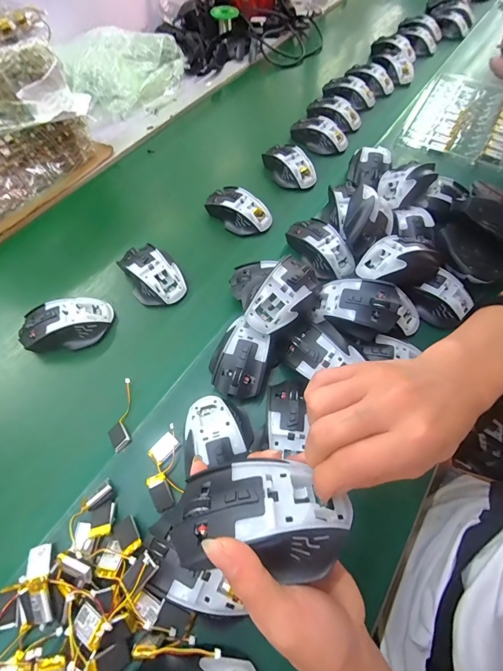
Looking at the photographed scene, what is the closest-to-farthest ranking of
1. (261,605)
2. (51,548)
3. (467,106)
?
(261,605) < (51,548) < (467,106)

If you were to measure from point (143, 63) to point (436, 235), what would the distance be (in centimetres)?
71.4

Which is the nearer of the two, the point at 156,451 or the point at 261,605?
the point at 261,605

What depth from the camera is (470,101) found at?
0.723 m

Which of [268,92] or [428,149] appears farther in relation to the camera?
[268,92]

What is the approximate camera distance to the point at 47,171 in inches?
21.75

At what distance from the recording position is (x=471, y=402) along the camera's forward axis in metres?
0.218

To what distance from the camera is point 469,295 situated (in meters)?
0.446

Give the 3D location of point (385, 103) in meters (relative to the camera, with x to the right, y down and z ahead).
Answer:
(0.304, -0.524, 0.748)

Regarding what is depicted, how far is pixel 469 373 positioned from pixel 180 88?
87.0cm

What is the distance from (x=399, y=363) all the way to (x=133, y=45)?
88.1cm

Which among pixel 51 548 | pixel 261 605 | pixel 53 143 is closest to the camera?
pixel 261 605

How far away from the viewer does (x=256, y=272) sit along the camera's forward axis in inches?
17.47

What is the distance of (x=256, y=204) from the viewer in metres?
0.542

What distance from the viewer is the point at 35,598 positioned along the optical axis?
0.290 metres

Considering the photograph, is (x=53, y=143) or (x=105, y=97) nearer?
(x=53, y=143)

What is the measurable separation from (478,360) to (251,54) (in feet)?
3.121

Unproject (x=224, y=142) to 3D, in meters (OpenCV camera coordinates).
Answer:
(-0.078, -0.548, 0.940)

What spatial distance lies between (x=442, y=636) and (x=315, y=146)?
745mm

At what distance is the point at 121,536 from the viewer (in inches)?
12.74

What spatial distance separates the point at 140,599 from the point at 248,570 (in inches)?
7.70

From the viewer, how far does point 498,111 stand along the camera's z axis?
0.698 meters

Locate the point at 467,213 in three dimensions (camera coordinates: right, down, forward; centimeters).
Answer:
(30.6, -17.3, 46.8)
